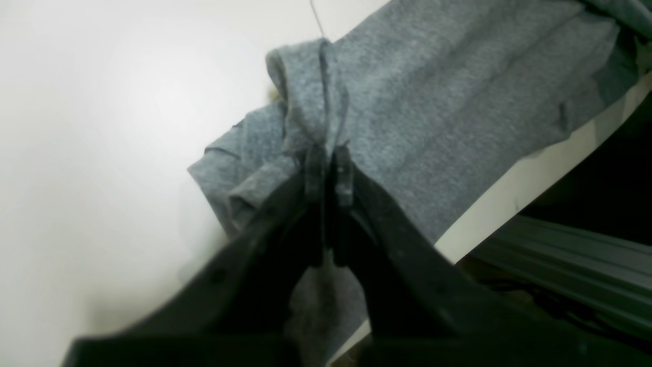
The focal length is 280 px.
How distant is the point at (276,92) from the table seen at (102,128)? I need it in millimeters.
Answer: 89
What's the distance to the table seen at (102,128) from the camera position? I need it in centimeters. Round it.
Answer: 13
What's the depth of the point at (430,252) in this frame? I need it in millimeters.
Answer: 67
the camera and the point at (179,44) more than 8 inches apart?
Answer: nope
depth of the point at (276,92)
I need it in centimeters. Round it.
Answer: 16
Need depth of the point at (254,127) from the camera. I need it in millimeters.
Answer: 141
